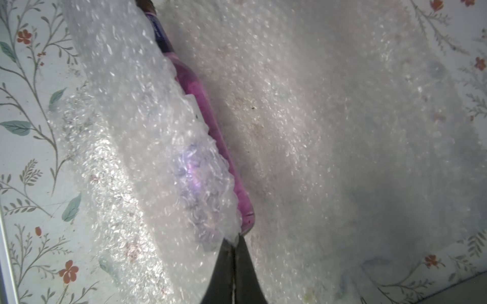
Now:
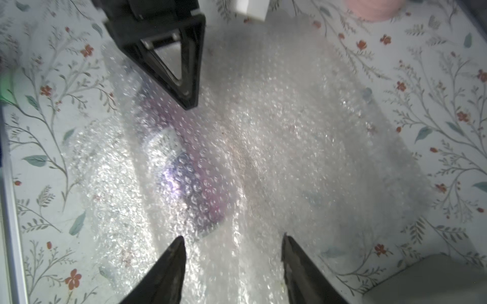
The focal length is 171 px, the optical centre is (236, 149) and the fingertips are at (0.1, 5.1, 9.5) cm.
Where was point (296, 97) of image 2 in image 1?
[349, 68]
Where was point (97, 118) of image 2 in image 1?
[92, 78]
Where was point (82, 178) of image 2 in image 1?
[75, 154]
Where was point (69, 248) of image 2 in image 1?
[63, 236]
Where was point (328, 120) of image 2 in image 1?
[388, 101]
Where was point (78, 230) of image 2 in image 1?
[73, 216]
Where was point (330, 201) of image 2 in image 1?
[382, 201]
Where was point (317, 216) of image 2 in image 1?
[364, 219]
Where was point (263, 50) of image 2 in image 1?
[310, 1]
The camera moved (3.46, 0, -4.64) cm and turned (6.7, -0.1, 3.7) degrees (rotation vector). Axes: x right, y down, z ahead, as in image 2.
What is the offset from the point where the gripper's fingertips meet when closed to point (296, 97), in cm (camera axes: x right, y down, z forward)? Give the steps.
Same point in image 1: (349, 68)
Lens distortion: small
With the camera's turn undone = (349, 68) rotated by (-6.7, 0.1, -3.7) degrees = (339, 85)
Shift in x = 339 - 296 = 43 px
Pixels from centre = 339 - 236 = 103 px
Depth = (focal length * move right - pixels from centre * move ahead) / shift = (171 * 3.46 - 103 * (-4.64)) / 43 = (591.66 - (-477.92)) / 43 = 1069.58 / 43 = 24.9 cm
Right of the camera ≈ 8.8 cm
Down from the camera ≈ -7.1 cm
Offset = (right, down, depth) - fingertips = (8.8, -7.1, 24.9) - (0.1, 5.1, 9.5) = (8.7, -12.2, 15.4) cm
Between the fingers? no
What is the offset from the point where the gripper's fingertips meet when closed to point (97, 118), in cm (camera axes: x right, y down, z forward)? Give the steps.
Same point in image 1: (92, 78)
Lens distortion: small, but non-square pixels can throw off triangulation
Estimated depth ≈ 23.4 cm
Right of the camera ≈ -18.9 cm
Down from the camera ≈ -3.9 cm
Offset = (right, down, depth) - fingertips = (-18.9, -3.9, 23.4) - (0.1, 5.1, 9.5) = (-19.0, -9.0, 13.9) cm
Between the fingers? no
